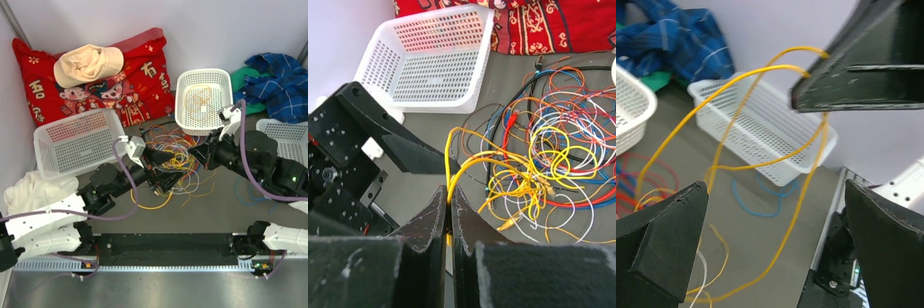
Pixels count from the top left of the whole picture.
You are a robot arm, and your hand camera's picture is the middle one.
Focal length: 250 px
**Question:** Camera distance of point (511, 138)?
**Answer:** 52.4 centimetres

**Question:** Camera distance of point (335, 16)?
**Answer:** 64.7 centimetres

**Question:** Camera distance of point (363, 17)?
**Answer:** 70.3 centimetres

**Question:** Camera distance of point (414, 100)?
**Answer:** 66.9 centimetres

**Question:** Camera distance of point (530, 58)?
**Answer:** 57.8 centimetres

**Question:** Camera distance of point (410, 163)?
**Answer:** 23.7 centimetres

